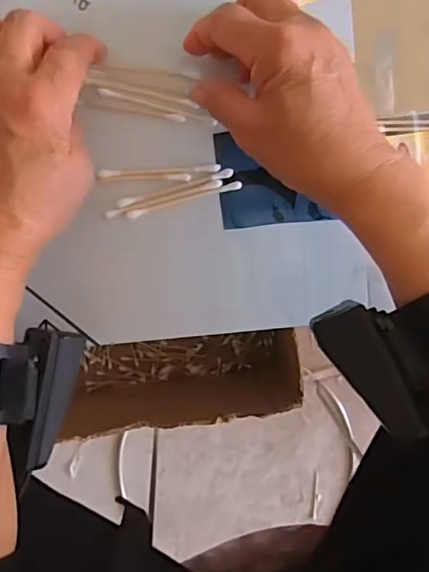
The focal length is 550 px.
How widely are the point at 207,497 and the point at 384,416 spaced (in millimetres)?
628

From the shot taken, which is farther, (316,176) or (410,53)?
(410,53)

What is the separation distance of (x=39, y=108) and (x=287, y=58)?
118mm

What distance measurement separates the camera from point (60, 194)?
26.7 centimetres

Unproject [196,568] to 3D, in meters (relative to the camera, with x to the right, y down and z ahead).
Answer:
(-0.013, 0.199, 0.418)

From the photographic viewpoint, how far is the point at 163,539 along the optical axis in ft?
2.78

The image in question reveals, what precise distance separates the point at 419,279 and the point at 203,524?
2.297ft

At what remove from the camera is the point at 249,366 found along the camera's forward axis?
2.639 ft

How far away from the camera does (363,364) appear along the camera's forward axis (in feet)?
0.91

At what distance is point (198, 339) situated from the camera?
31.55 inches

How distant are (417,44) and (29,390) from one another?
0.30m

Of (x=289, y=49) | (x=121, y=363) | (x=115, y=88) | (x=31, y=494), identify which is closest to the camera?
(x=289, y=49)

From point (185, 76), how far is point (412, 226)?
0.524 ft

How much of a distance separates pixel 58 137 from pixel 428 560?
30.9cm

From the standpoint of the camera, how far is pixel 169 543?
2.789 feet

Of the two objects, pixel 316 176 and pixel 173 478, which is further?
pixel 173 478

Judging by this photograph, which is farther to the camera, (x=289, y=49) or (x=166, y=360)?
(x=166, y=360)

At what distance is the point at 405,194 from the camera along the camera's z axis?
25.9 cm

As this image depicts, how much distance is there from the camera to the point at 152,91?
320 millimetres

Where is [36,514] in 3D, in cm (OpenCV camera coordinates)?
(-12.1, 15.3, 39.2)

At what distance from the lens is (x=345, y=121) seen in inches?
10.29

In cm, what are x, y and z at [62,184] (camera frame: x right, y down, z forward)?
(-7.4, -5.0, 26.6)

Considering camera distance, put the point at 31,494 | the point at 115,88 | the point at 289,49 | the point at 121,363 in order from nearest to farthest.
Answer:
1. the point at 289,49
2. the point at 115,88
3. the point at 31,494
4. the point at 121,363
